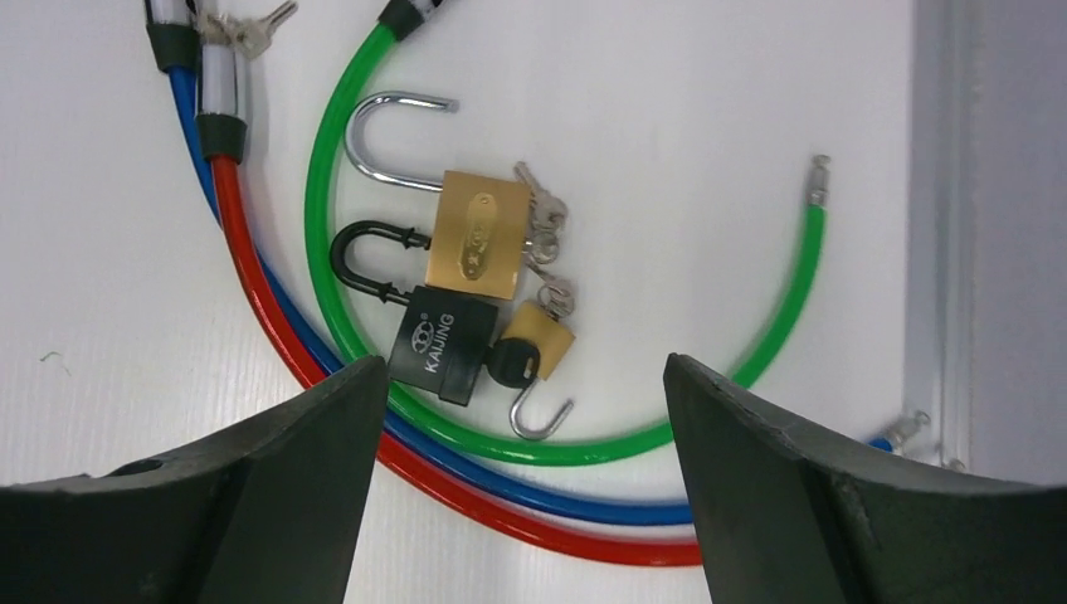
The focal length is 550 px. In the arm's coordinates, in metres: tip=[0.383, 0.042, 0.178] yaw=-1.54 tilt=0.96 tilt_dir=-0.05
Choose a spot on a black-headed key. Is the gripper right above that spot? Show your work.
Black-headed key: pixel (510, 366)
Spot straight below the gripper: (498, 353)
Offset right in the image ≈ 0.006 m
Offset up in the image ≈ -0.007 m
Image right, in the arm's axes = (cos(yaw), sin(yaw)) = (cos(-1.54), sin(-1.54)) = (0.031, -1.000)
Image up, in the arm's axes = (-sin(yaw), cos(yaw)) = (1.000, 0.031)
Move = offset right × image right + offset up × image up = 0.006 × (0.031, -1.000) + (-0.007) × (1.000, 0.031) = (-0.007, -0.006) m
Goal = tip + move = (0.383, 0.042) + (-0.007, -0.006) = (0.376, 0.036) m
Distance to move = √((-0.007)² + (-0.006)²) = 0.009 m
Lined up (within 0.02 m)? 0.009 < 0.02, so yes
